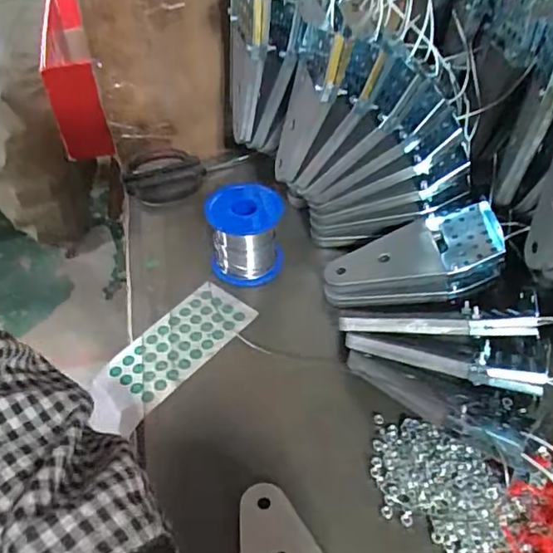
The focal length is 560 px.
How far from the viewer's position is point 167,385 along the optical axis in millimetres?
422

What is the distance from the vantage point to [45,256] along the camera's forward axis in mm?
1755

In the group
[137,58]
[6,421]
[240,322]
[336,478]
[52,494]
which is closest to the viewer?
[52,494]

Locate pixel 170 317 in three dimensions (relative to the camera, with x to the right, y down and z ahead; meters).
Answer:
(-0.090, 0.035, 0.469)

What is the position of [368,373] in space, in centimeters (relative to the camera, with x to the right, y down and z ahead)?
(6.5, 7.0, 40.3)

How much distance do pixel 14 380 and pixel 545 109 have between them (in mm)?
371

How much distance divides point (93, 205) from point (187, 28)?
1.48 metres

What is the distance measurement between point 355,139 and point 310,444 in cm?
22.6

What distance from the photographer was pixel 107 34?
548 mm

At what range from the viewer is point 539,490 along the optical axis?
0.35 meters

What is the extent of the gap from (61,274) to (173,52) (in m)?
1.33

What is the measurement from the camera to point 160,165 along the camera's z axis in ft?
2.07

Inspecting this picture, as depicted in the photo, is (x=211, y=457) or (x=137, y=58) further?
(x=137, y=58)

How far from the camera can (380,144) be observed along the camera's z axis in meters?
0.44

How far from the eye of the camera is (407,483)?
36.3 centimetres

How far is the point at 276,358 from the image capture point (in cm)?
44.1

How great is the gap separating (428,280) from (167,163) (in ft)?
1.07

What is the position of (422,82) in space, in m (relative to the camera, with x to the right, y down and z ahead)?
(0.102, -0.137, 0.411)

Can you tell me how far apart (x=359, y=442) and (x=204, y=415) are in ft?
0.36

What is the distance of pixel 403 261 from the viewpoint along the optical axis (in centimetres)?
46.0

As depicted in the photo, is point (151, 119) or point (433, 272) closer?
point (433, 272)

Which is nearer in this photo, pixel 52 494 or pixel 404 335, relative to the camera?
pixel 52 494

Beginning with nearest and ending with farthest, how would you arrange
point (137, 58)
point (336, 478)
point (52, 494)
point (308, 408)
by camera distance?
point (52, 494)
point (336, 478)
point (308, 408)
point (137, 58)
